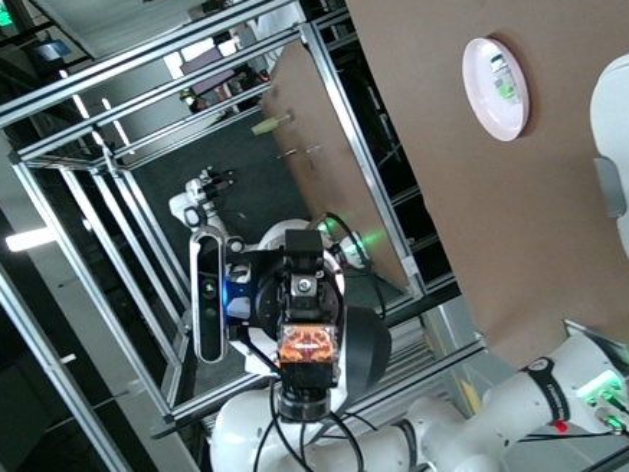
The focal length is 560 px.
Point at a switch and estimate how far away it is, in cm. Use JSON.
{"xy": [310, 343], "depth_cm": 47.3}
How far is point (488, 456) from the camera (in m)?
0.964
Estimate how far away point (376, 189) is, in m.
2.328
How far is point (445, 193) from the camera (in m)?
1.479
